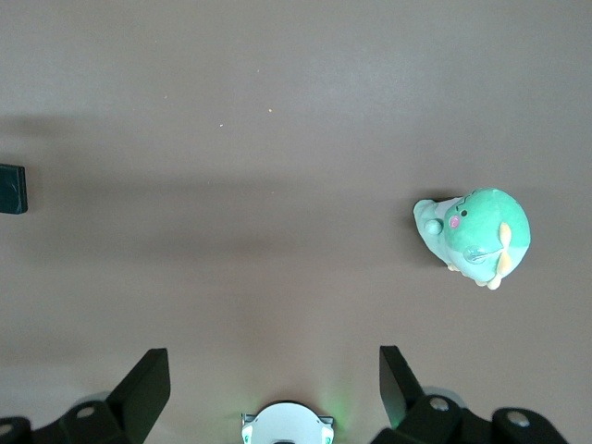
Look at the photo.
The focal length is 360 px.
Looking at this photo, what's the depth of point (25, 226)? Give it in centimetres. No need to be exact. About 64 centimetres.
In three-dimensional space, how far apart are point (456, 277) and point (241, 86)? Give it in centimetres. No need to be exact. About 49 centimetres.
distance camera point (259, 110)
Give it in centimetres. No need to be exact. About 57 centimetres.
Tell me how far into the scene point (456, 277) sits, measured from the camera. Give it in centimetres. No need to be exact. About 64 centimetres.
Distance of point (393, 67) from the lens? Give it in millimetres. About 550 millimetres.
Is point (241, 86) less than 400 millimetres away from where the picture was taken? No.
